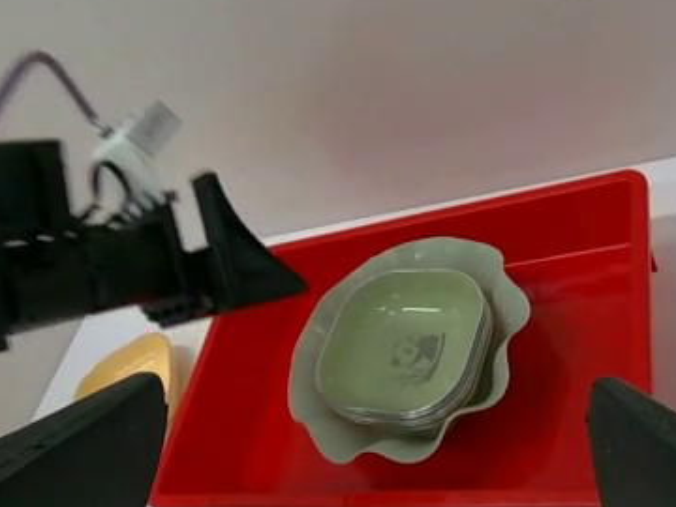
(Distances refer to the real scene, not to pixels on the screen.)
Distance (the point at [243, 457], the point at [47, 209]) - 36 cm
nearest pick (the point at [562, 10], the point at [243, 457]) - the point at [562, 10]
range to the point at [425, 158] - 77 cm
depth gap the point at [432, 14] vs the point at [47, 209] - 17 cm
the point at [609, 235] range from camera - 64 cm
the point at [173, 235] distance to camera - 52 cm
